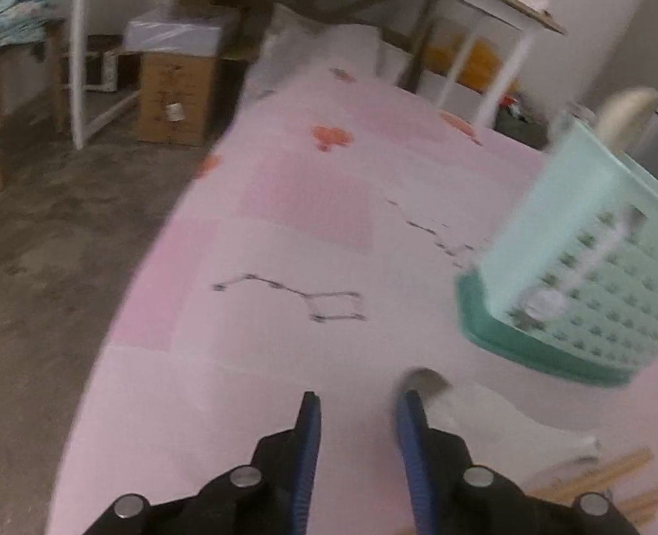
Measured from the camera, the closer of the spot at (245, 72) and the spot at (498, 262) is the spot at (498, 262).
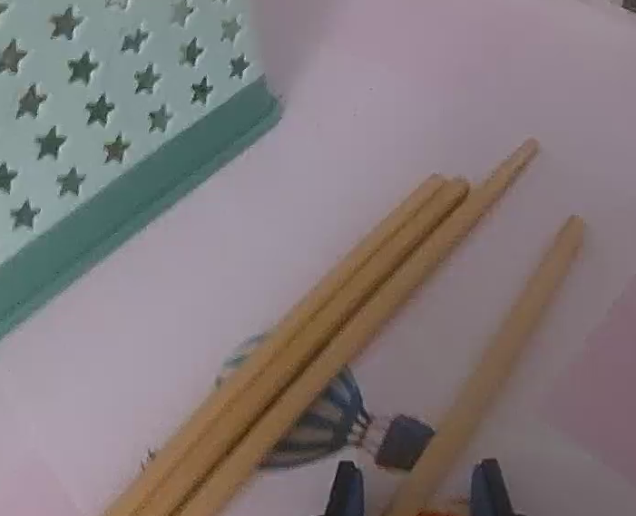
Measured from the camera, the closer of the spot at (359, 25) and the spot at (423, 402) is the spot at (423, 402).
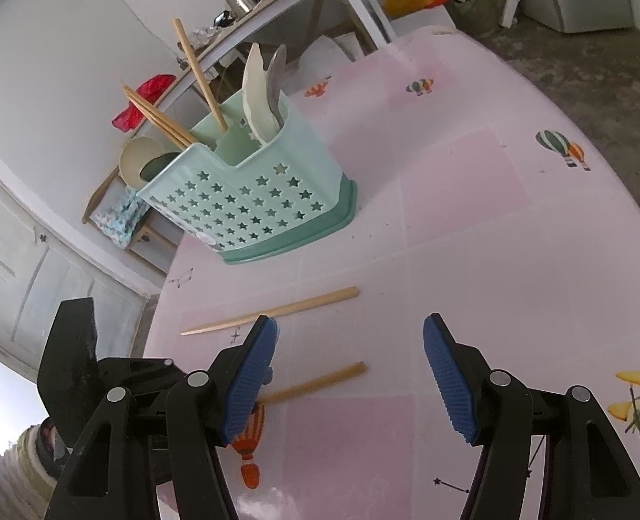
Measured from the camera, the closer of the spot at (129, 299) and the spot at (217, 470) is the spot at (217, 470).
